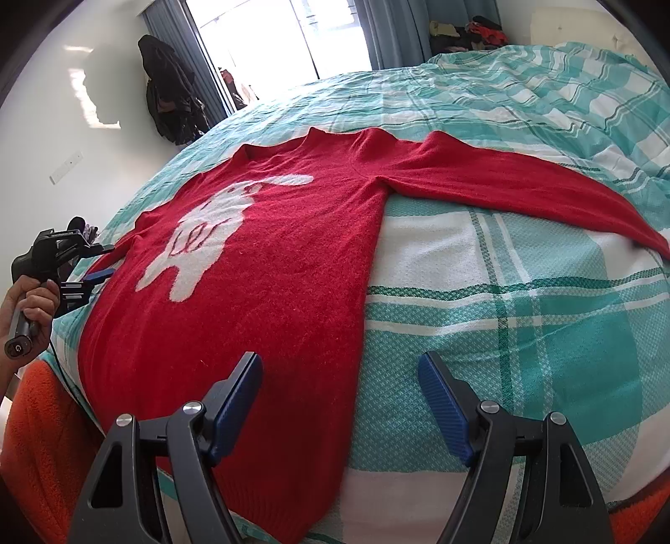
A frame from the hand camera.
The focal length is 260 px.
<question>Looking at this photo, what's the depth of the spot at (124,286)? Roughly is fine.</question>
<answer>Roughly 22 cm from the viewpoint.</answer>
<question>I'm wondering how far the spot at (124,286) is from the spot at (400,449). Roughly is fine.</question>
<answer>It comes to 30 cm.</answer>
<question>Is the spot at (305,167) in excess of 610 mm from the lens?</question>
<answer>no</answer>
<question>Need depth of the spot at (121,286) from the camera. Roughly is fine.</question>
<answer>The camera is 23 cm from the spot at (121,286).</answer>
